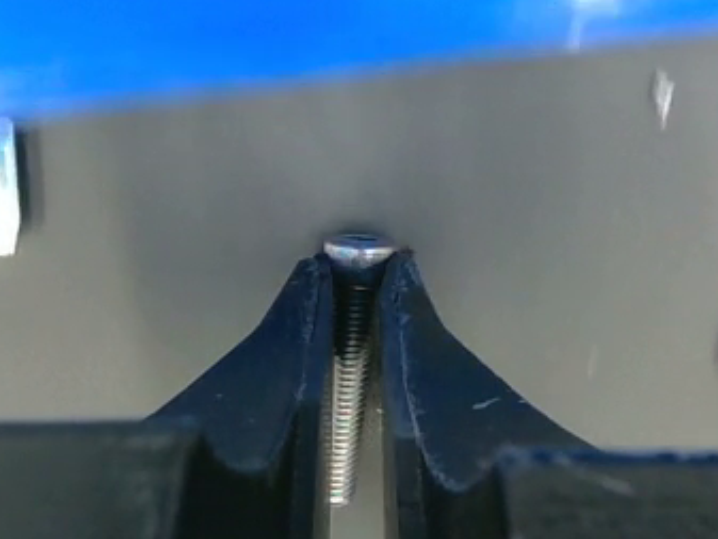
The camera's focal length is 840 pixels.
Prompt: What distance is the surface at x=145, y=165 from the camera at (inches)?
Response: Approx. 5.9 in

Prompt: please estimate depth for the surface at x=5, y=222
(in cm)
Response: Approx. 14.6 cm

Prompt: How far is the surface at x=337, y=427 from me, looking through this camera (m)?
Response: Approx. 0.081 m

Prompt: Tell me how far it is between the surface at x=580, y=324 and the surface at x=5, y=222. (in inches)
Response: Approx. 4.2 in

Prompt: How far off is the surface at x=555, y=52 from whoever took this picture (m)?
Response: Approx. 0.150 m

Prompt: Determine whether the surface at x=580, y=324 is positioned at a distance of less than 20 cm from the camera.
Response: Yes

